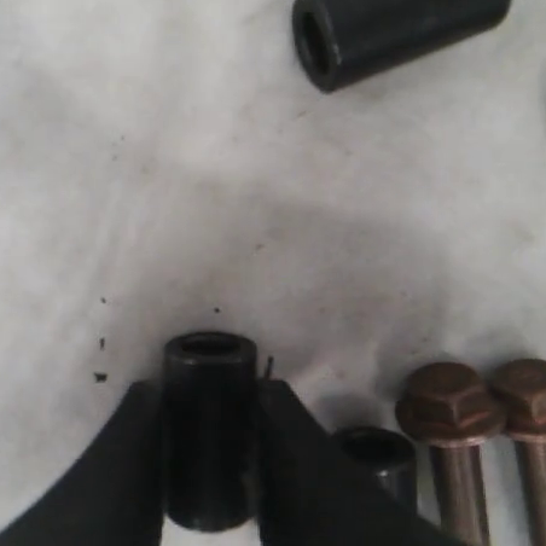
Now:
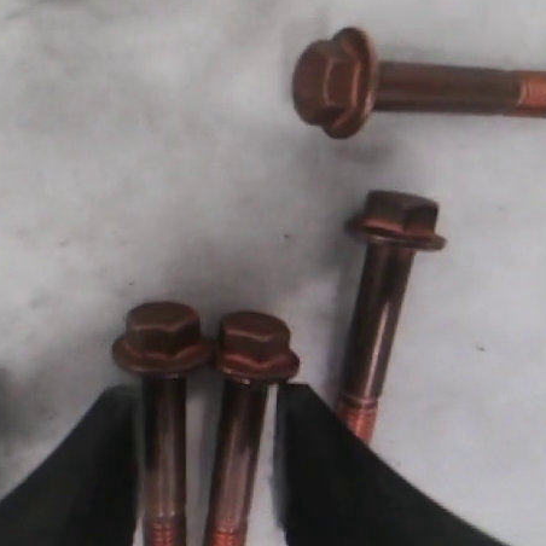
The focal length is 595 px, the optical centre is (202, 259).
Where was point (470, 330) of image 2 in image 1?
out of view
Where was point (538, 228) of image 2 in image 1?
out of view
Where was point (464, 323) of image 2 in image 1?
out of view
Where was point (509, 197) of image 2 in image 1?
out of view
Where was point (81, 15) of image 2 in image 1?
[362, 104]
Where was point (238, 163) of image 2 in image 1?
[516, 210]
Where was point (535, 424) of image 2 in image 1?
out of view
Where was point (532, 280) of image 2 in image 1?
out of view
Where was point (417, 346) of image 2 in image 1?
out of view
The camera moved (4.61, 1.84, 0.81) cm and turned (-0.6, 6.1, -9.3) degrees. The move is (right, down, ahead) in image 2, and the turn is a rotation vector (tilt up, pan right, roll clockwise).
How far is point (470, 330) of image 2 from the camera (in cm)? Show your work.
Same point in image 1: out of view, so can't triangulate
Depth ≈ 15.2 cm
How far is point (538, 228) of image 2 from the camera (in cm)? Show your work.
Same point in image 1: out of view, so can't triangulate
Depth ≈ 15.0 cm
